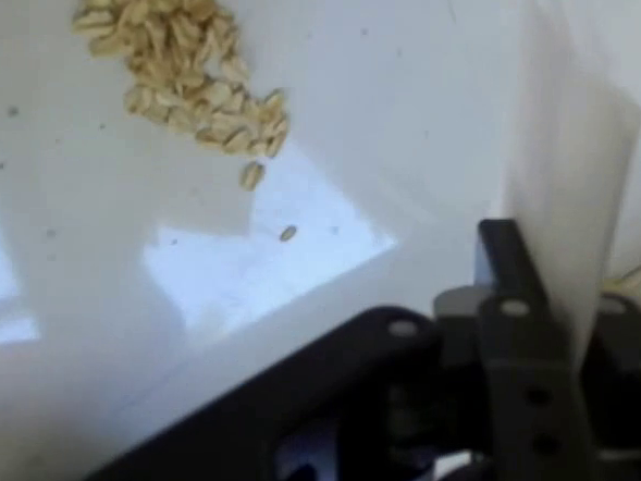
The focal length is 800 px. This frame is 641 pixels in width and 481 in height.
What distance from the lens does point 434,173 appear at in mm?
294

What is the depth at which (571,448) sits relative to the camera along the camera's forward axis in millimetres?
88

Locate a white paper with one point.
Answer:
[572,150]

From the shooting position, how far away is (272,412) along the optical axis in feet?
0.33

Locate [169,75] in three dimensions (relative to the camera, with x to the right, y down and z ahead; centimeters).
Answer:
(-3.8, -4.2, 20.4)

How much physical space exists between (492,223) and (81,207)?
11.1 cm

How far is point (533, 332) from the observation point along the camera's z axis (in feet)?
0.39

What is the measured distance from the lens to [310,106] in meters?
0.24

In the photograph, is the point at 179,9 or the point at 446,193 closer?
the point at 179,9

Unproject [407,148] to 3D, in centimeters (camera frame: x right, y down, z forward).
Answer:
(3.1, -3.2, 27.7)

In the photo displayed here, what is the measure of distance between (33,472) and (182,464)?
0.19 metres

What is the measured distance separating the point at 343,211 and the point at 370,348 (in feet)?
0.53

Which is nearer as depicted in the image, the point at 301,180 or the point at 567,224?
the point at 567,224

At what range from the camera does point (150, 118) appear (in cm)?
21.0

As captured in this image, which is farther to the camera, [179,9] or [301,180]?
[301,180]

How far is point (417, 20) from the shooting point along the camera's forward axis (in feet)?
0.80

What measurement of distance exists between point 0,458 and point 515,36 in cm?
21.6

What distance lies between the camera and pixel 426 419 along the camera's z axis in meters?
0.12
